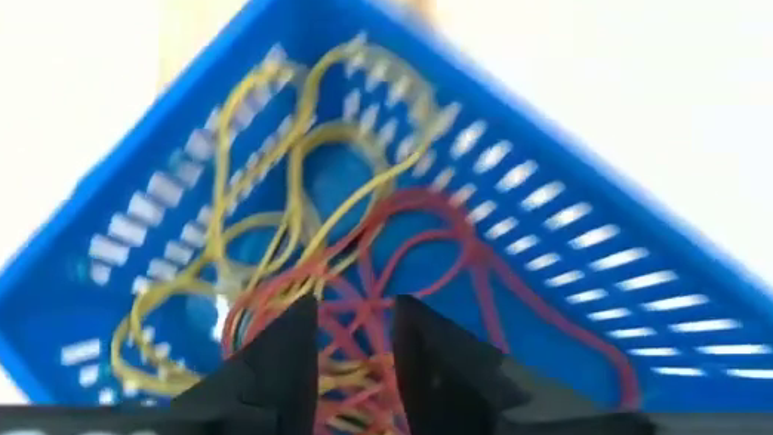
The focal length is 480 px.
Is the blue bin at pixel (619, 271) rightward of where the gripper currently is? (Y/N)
Y.
